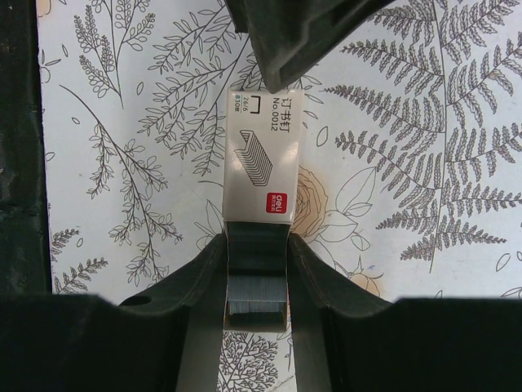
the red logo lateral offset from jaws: 7 mm right.
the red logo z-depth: 133 mm.
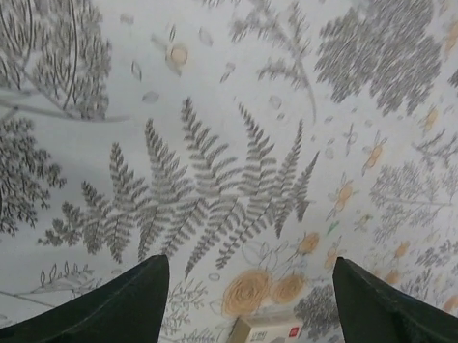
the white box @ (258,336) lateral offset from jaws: 4 mm right.
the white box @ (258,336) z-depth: 264 mm.
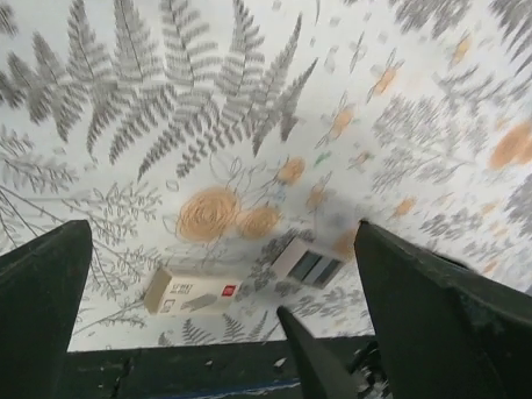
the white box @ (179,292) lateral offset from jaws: 28 mm left.
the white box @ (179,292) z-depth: 270 mm.
